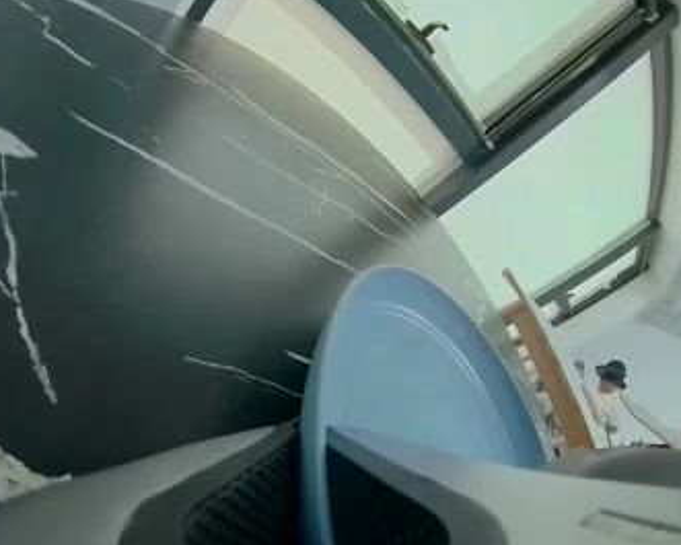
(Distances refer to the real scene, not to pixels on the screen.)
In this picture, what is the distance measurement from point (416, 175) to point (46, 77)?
41.43 inches

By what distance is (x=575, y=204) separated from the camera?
1352 millimetres

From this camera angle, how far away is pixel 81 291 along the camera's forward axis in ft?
0.262

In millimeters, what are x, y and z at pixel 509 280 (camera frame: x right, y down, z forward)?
(618, 28, 1088)

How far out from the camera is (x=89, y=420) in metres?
0.063

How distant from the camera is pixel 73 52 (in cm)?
12.8

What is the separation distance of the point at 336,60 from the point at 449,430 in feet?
2.661

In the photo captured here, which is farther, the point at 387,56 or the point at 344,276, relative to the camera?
the point at 387,56

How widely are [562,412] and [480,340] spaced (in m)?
0.898

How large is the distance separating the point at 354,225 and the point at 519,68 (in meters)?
0.969

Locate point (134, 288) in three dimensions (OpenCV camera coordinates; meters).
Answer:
(-0.072, 0.006, 0.096)

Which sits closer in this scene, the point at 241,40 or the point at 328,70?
the point at 241,40

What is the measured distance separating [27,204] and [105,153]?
50 mm

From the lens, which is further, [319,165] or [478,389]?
[319,165]

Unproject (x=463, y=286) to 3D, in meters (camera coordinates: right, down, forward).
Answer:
(0.187, 0.021, 0.462)

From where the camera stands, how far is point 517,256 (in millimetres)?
1585

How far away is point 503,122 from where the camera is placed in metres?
0.901

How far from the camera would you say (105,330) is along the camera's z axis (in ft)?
0.264

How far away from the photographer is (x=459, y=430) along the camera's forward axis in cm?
19.0

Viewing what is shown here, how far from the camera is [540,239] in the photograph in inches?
59.43

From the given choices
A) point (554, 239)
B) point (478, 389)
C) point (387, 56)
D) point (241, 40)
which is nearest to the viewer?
point (478, 389)

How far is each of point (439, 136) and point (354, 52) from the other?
0.385 metres

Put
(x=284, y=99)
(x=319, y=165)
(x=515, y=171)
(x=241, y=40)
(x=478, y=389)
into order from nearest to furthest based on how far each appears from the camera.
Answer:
(x=478, y=389) → (x=319, y=165) → (x=284, y=99) → (x=241, y=40) → (x=515, y=171)
